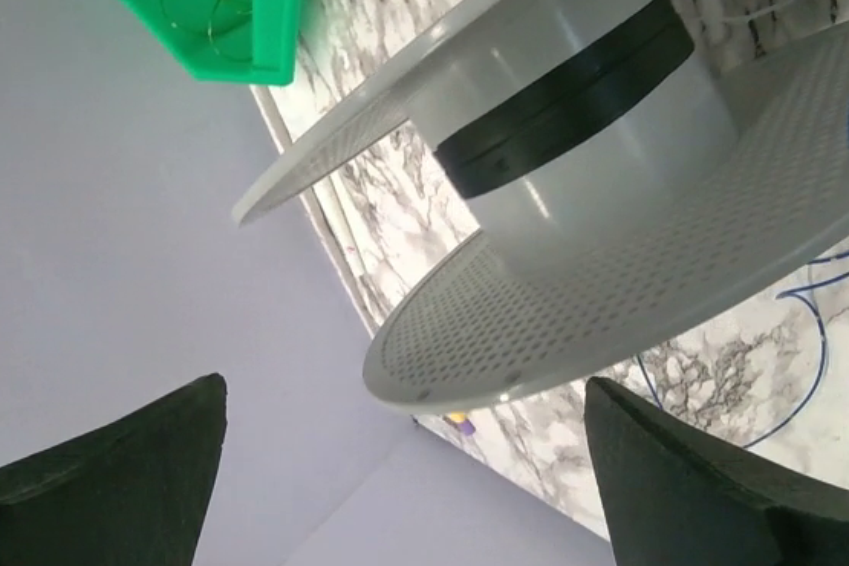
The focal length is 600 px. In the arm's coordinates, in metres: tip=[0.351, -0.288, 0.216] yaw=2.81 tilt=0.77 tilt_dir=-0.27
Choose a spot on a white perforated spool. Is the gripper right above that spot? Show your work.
White perforated spool: pixel (479, 335)
Spot straight below the gripper: (444, 352)
Error right in the picture ≈ 0.002 m
Error up in the picture ≈ 0.000 m
Picture right, in the arm's axes = (cos(yaw), sin(yaw)) = (cos(2.81), sin(2.81)) = (-0.946, 0.326)
Picture up, in the arm's axes = (-sin(yaw), cos(yaw)) = (-0.326, -0.946)
Move = error right × picture right + error up × picture up = 0.002 × (-0.946, 0.326) + 0.000 × (-0.326, -0.946) = (-0.002, 0.001) m
Goal = tip + move = (0.351, -0.288) + (-0.002, 0.001) = (0.349, -0.287) m
Distance to move = √((-0.002)² + 0.001²) = 0.002 m
Lined up (within 0.02 m)? 0.002 < 0.02, so yes
